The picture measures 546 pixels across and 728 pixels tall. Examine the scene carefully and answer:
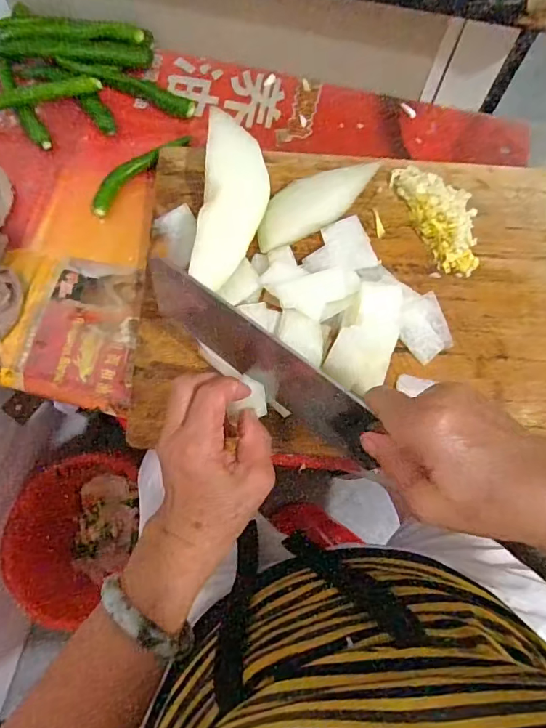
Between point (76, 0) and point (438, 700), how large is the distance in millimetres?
706

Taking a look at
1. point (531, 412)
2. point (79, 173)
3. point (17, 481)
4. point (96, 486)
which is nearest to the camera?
point (531, 412)

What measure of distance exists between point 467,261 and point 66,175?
0.412m

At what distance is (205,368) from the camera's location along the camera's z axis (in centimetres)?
41.3

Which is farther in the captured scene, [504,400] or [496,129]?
[496,129]

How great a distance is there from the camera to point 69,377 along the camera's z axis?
43.1 centimetres

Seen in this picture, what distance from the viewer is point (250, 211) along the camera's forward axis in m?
0.413

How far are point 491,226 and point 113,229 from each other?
0.370 meters

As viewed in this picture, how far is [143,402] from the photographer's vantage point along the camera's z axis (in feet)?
1.333

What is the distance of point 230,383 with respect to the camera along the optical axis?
0.319 metres

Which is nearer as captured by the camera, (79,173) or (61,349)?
(61,349)

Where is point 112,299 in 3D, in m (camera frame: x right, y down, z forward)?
(-0.154, -0.062, 0.446)

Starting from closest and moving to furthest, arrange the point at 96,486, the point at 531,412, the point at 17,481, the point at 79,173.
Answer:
the point at 531,412 → the point at 79,173 → the point at 17,481 → the point at 96,486

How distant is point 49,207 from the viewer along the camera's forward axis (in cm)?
47.4

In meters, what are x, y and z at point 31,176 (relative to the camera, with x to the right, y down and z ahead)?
(-0.247, -0.192, 0.476)

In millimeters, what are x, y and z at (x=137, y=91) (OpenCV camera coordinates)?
(-144, -289, 494)

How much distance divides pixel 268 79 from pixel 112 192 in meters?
0.210

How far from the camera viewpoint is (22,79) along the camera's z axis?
19.12 inches

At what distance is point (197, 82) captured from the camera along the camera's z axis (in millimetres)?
510

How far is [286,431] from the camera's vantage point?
406 millimetres

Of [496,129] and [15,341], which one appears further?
[496,129]

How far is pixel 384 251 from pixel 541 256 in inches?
5.90

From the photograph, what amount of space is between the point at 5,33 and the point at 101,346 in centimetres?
33.6
